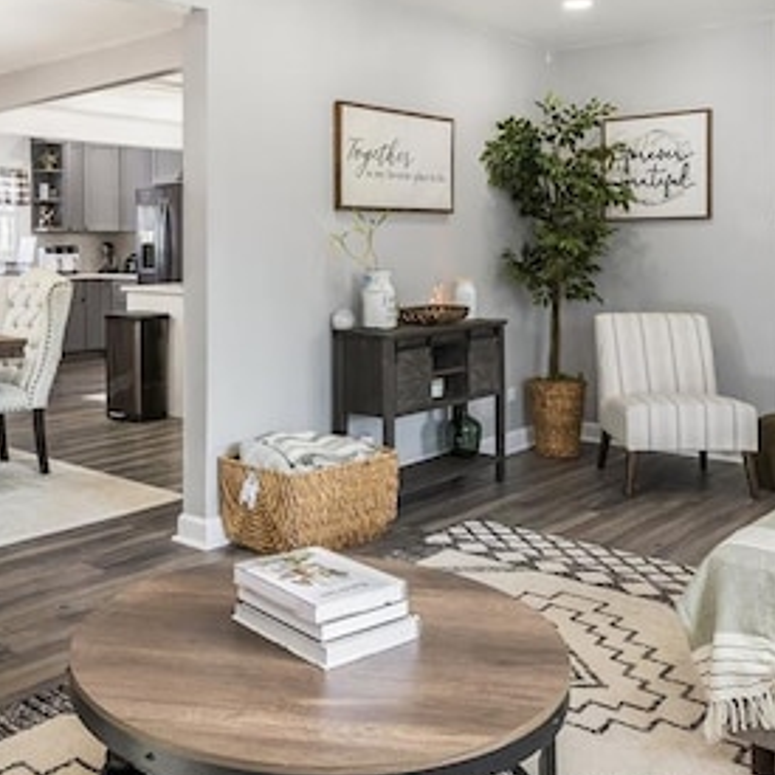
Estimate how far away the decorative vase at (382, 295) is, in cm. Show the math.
Edge pixels: (378, 268), (380, 328)
Real size ≈ 28.0 cm
Size in the image = √((380 − 378)² + (328 − 268)²) = 60 px
Focal length ≈ 960 px
Distance from the camera = focal length × real size / size in the image = 960 × 28.0 / 60 = 448.0 cm
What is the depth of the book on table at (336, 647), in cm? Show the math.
Edge pixels: (233, 620), (419, 633)
Real size ≈ 36.2 cm
Size in the image = √((419 − 233)² + (633 − 620)²) = 186 px
Distance from the camera = focal length × real size / size in the image = 960 × 36.2 / 186 = 186.8 cm
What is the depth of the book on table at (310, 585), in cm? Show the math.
Edge pixels: (234, 569), (407, 598)
Real size ≈ 35.1 cm
Size in the image = √((407 − 234)² + (598 − 569)²) = 175 px
Distance from the camera = focal length × real size / size in the image = 960 × 35.1 / 175 = 192.5 cm
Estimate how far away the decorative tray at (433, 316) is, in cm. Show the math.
Edge pixels: (398, 314), (468, 314)
Real size ≈ 34.1 cm
Size in the image = 468 − 398 = 70 px
Distance from the camera = focal length × real size / size in the image = 960 × 34.1 / 70 = 467.7 cm
